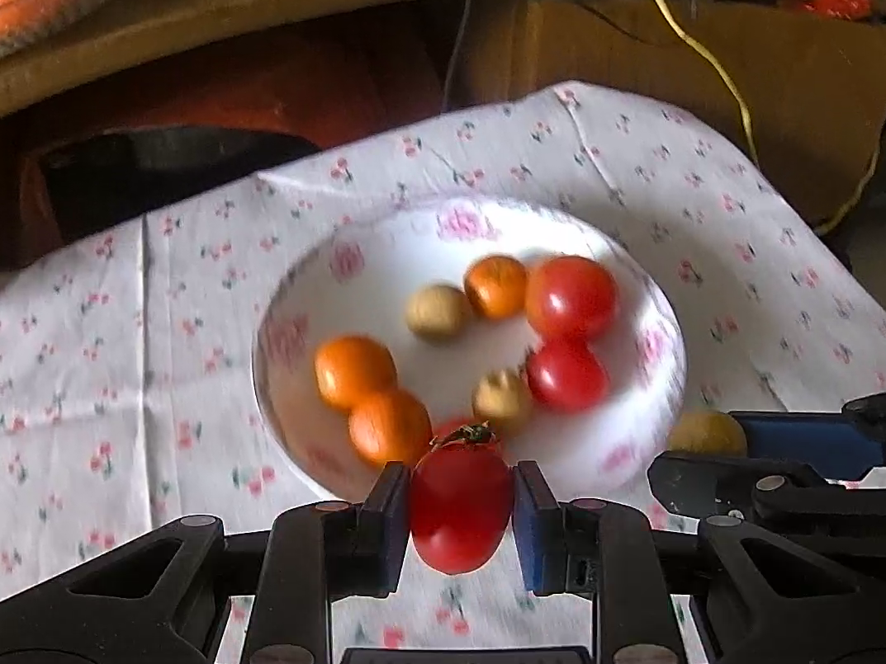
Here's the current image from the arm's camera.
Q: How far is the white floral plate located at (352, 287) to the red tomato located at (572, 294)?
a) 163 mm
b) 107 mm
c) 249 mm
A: b
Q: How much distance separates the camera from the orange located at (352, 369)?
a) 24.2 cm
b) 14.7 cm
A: a
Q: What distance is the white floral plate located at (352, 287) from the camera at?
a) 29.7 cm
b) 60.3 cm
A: a
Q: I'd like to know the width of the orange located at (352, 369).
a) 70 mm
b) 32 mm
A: b
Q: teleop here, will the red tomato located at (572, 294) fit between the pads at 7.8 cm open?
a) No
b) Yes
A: b
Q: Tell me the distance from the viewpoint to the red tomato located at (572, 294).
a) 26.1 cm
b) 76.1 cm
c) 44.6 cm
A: a
